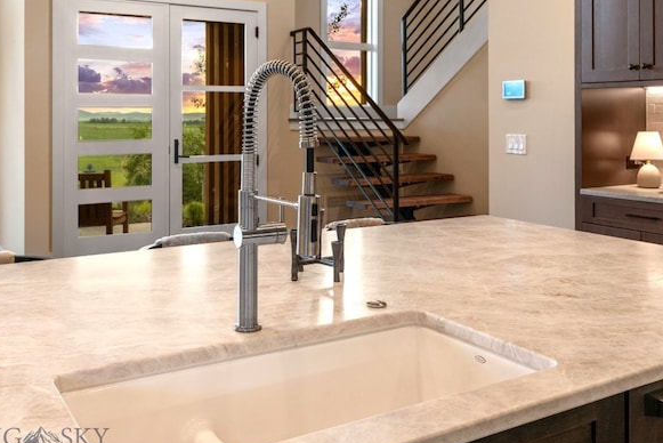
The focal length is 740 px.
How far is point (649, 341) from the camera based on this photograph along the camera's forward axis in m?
1.27

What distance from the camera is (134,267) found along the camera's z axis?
1.94 m

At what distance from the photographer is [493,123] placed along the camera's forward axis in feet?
16.2

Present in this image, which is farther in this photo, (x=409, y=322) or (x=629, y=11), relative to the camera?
(x=629, y=11)

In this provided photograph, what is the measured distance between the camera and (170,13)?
248 inches

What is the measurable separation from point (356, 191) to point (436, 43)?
210 centimetres

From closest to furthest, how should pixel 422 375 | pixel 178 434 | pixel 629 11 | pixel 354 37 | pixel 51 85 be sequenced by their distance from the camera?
1. pixel 178 434
2. pixel 422 375
3. pixel 629 11
4. pixel 51 85
5. pixel 354 37

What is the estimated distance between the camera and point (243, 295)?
1342mm

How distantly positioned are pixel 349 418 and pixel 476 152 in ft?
18.4

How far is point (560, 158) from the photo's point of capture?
4447mm

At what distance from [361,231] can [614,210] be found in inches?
80.0

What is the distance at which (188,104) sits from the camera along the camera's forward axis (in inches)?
256

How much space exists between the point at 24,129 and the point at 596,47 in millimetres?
4218

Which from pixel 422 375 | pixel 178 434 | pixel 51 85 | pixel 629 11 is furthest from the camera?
pixel 51 85

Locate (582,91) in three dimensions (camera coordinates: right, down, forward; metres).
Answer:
(1.42, -0.73, 4.17)

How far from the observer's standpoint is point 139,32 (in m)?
6.21

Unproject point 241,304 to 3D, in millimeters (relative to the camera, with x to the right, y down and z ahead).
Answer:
(-165, 151, 1346)

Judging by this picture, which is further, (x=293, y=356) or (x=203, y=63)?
(x=203, y=63)

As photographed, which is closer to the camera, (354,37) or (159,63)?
(159,63)

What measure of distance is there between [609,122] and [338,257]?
3039 millimetres

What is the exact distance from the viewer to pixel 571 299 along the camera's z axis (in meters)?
1.57

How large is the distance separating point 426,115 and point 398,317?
6.03 meters

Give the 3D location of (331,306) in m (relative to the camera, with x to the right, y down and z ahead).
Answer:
(0.00, 0.18, 1.54)
